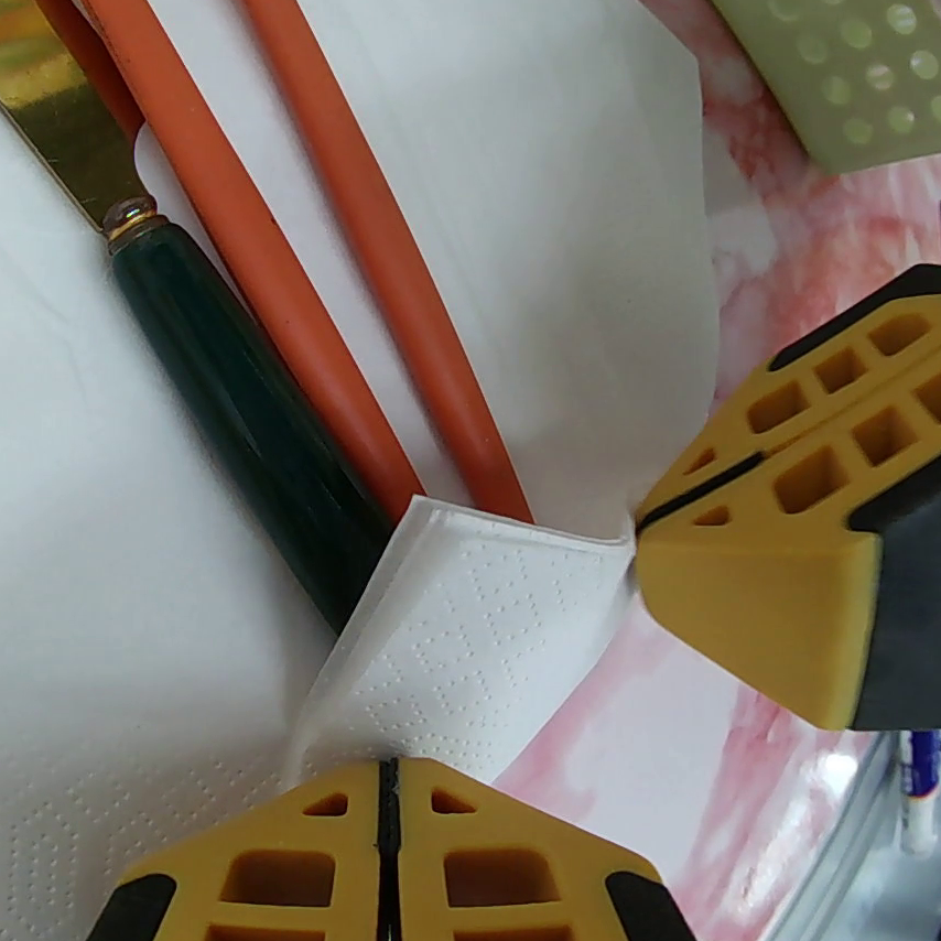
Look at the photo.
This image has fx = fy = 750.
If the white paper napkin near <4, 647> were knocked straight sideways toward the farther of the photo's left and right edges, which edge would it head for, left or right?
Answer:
right
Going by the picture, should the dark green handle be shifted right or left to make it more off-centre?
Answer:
left
